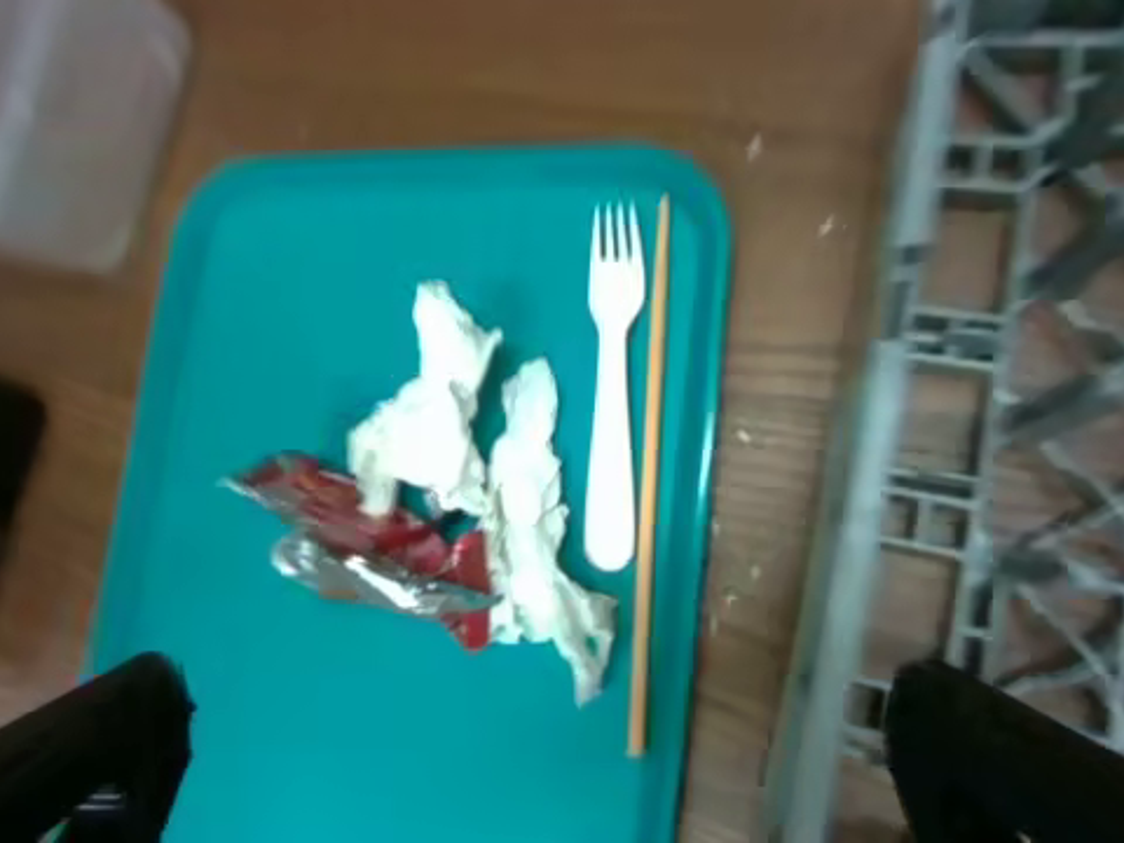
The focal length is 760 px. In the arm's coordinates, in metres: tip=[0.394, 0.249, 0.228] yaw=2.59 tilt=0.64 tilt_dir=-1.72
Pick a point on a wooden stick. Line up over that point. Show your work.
Wooden stick: at (649, 469)
Spot straight below the gripper: (692, 590)
Gap right in the picture ≈ -0.019 m
Gap up in the picture ≈ 0.050 m
Picture right, in the arm's axes = (cos(yaw), sin(yaw)) = (cos(2.59), sin(2.59)) = (-0.852, 0.524)
Picture up, in the arm's axes = (-sin(yaw), cos(yaw)) = (-0.524, -0.852)
Move = gap right · picture right + gap up · picture up = -0.019 · (-0.852, 0.524) + 0.050 · (-0.524, -0.852) = (-0.010, -0.053) m
Target = tip + move = (0.394, 0.249) + (-0.010, -0.053) = (0.384, 0.196) m
Distance to move = √((-0.010)² + (-0.053)²) = 0.054 m
Lined up before the move (within 0.02 m)? 0.054 ≥ 0.02, so no
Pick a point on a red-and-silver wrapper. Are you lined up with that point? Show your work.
Red-and-silver wrapper: at (357, 551)
Spot straight below the gripper: (692, 590)
Gap right in the picture ≈ -0.128 m
Gap up in the picture ≈ 0.014 m
Picture right, in the arm's axes = (cos(yaw), sin(yaw)) = (cos(2.59), sin(2.59)) = (-0.852, 0.524)
Picture up, in the arm's axes = (-sin(yaw), cos(yaw)) = (-0.524, -0.852)
Move = gap right · picture right + gap up · picture up = -0.128 · (-0.852, 0.524) + 0.014 · (-0.524, -0.852) = (0.102, -0.079) m
Target = tip + move = (0.394, 0.249) + (0.102, -0.079) = (0.496, 0.170) m
Distance to move = √(0.102² + (-0.079)²) = 0.129 m
Lined up (within 0.02 m)? 0.129 ≥ 0.02, so no
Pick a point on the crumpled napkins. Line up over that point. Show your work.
Crumpled napkins: at (422, 436)
Spot straight below the gripper: (692, 590)
Gap right in the picture ≈ -0.108 m
Gap up in the picture ≈ 0.061 m
Picture right, in the arm's axes = (cos(yaw), sin(yaw)) = (cos(2.59), sin(2.59)) = (-0.852, 0.524)
Picture up, in the arm's axes = (-sin(yaw), cos(yaw)) = (-0.524, -0.852)
Move = gap right · picture right + gap up · picture up = -0.108 · (-0.852, 0.524) + 0.061 · (-0.524, -0.852) = (0.060, -0.109) m
Target = tip + move = (0.394, 0.249) + (0.060, -0.109) = (0.454, 0.140) m
Distance to move = √(0.060² + (-0.109)²) = 0.124 m
Lined up before the move (within 0.02 m)? 0.124 ≥ 0.02, so no
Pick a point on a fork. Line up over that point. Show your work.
Fork: at (610, 401)
Spot straight below the gripper: (692, 590)
Gap right in the picture ≈ -0.035 m
Gap up in the picture ≈ 0.080 m
Picture right, in the arm's axes = (cos(yaw), sin(yaw)) = (cos(2.59), sin(2.59)) = (-0.852, 0.524)
Picture up, in the arm's axes = (-sin(yaw), cos(yaw)) = (-0.524, -0.852)
Move = gap right · picture right + gap up · picture up = -0.035 · (-0.852, 0.524) + 0.080 · (-0.524, -0.852) = (-0.012, -0.086) m
Target = tip + move = (0.394, 0.249) + (-0.012, -0.086) = (0.382, 0.163) m
Distance to move = √((-0.012)² + (-0.086)²) = 0.087 m
Lined up before the move (within 0.02 m)? 0.087 ≥ 0.02, so no
